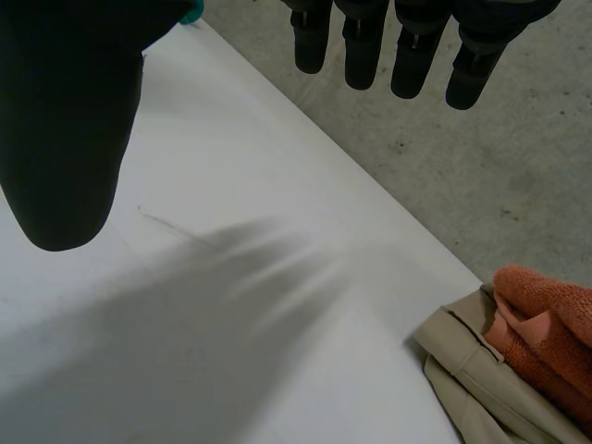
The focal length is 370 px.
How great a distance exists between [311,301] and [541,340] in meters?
0.154

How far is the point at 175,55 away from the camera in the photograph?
47.1cm

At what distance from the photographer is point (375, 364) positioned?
24.2cm

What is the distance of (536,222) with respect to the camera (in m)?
0.565

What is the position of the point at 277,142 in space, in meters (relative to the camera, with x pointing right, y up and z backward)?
(-0.020, 0.096, -0.460)

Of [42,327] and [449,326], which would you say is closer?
[42,327]

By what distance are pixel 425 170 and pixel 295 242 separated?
1.368ft

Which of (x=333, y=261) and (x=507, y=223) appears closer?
(x=333, y=261)

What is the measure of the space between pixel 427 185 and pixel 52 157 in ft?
2.064

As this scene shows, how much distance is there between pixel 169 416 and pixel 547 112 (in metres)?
0.630

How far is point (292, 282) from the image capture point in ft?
0.831

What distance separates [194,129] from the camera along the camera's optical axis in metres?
0.337

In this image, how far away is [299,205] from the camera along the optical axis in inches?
14.01

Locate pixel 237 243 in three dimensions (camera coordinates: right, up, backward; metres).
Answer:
(-0.038, -0.017, -0.247)

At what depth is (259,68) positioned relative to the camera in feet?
2.465

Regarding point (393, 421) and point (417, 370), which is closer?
point (393, 421)

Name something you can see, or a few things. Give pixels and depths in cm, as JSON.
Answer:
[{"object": "folded orange cloth", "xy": [546, 324], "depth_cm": 24.1}]

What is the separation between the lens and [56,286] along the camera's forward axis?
5.79 inches
